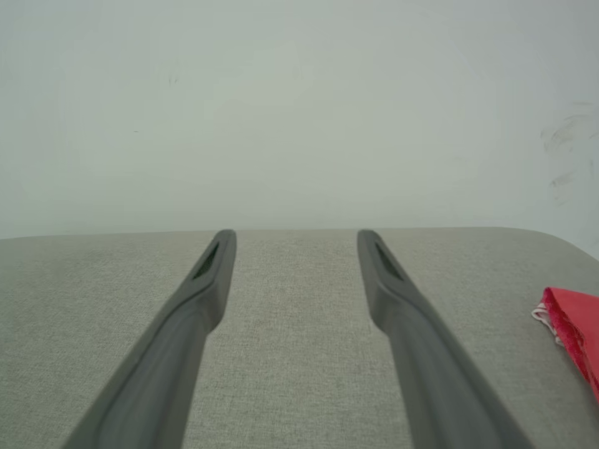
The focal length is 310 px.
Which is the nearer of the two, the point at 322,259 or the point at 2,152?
the point at 322,259

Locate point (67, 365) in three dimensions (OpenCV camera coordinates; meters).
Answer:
(-0.206, 0.126, 0.260)

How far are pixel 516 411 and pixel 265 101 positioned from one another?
56.2cm

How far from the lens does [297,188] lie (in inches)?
25.27

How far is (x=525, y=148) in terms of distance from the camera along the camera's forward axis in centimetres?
56.9

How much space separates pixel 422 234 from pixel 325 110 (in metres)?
0.290

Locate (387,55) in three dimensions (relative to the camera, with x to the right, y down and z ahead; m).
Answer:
(0.154, -0.295, 0.529)

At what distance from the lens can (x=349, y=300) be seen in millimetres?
319

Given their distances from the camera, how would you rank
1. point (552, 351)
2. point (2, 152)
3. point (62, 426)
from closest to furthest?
point (62, 426)
point (552, 351)
point (2, 152)

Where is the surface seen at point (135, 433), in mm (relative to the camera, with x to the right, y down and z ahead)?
(-29, 37, 52)

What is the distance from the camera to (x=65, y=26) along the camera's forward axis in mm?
551

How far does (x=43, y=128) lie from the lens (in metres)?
0.642

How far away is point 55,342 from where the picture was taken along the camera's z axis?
286mm

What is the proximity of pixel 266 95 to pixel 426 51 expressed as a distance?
0.290 m

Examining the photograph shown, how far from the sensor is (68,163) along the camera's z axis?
2.202 feet

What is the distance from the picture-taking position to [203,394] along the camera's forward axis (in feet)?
0.765

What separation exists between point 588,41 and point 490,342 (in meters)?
0.565

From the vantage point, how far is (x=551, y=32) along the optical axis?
0.491 m

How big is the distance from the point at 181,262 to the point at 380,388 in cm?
29.3

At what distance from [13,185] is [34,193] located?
0.059 metres

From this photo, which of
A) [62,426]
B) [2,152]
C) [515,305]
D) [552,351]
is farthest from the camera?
[2,152]

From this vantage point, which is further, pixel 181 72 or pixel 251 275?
pixel 181 72

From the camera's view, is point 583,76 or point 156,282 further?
point 583,76
